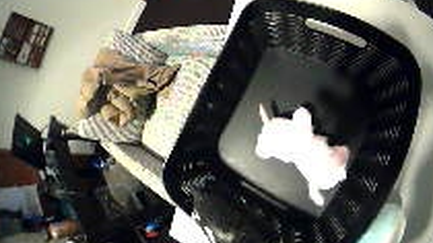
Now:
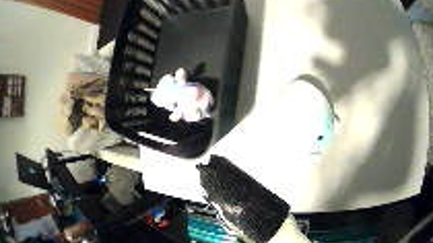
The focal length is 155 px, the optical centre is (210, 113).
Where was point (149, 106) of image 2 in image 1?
[213, 154]
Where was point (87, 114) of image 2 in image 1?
[111, 103]
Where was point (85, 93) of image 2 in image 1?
[114, 79]
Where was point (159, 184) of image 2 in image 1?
[193, 240]
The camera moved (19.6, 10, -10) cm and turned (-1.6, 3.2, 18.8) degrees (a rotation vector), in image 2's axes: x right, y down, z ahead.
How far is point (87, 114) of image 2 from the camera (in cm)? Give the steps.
In image 1: (111, 103)
Lens distortion: too large to triangulate
Estimated depth ≈ 80.1 cm
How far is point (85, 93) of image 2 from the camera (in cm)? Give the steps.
In image 1: (114, 79)
Lens distortion: too large to triangulate
Estimated depth ≈ 75.1 cm
